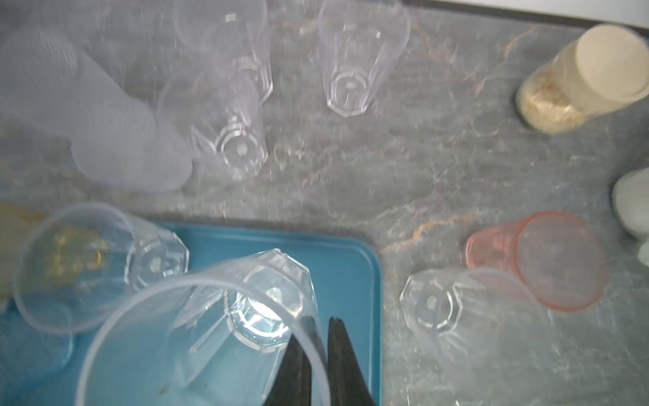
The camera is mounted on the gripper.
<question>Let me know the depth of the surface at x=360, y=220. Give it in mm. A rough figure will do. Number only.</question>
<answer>263</answer>
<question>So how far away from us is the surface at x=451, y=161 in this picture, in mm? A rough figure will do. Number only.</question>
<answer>277</answer>
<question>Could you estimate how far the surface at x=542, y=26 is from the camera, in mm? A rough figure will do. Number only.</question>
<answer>314</answer>
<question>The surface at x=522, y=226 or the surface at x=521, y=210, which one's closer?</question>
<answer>surface at x=522, y=226</answer>
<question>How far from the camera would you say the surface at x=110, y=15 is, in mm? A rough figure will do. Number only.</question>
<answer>308</answer>
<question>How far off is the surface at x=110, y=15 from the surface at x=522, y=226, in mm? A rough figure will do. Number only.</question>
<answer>532</answer>
